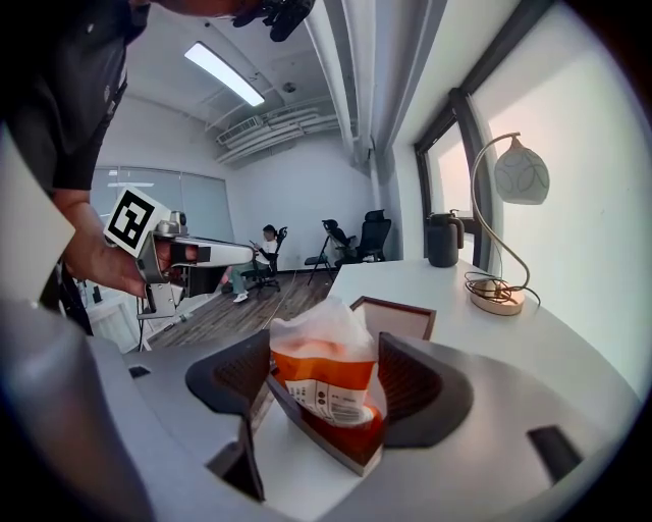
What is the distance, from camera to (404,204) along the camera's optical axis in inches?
61.76

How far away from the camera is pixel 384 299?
0.430 m

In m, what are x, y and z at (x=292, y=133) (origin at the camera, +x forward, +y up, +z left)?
(2.245, 2.253, 0.570)

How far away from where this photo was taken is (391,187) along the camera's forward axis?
6.226 feet

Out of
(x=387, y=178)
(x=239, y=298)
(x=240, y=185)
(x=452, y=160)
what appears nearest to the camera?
(x=452, y=160)

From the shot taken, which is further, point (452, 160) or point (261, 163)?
point (261, 163)

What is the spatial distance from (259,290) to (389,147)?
9.434ft

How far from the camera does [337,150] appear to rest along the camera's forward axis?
2.508m

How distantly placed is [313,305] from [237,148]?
317.1cm

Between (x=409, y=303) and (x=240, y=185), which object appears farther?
(x=240, y=185)

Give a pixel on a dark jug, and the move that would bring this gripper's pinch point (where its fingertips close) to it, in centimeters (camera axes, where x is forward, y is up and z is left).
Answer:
(441, 241), offset (43.3, 13.3, -47.9)

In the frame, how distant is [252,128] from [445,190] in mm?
3025

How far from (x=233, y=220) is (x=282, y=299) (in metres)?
2.292

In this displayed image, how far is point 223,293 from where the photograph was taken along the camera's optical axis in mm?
2745

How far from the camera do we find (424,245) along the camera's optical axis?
1.642m

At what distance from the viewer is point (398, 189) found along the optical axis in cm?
155.9

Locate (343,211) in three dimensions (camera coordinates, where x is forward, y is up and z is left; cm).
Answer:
(279.1, 91.7, -34.5)

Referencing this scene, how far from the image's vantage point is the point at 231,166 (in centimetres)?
295.6
